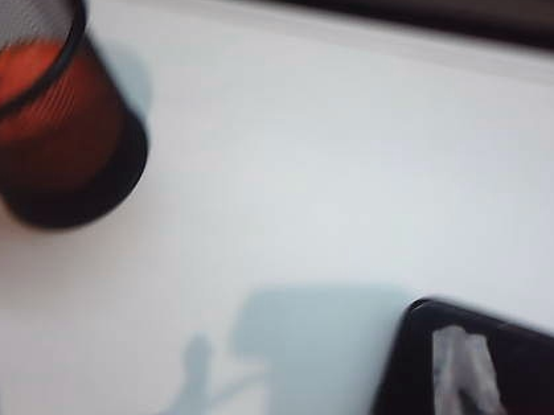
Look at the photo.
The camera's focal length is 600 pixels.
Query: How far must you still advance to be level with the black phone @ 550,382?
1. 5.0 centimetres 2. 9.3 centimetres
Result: 2
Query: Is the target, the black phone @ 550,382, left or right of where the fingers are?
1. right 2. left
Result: 1
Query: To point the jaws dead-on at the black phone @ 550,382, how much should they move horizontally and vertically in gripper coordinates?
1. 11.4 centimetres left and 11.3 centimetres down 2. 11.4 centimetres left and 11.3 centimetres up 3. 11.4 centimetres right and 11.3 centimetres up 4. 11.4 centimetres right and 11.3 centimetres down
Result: 4
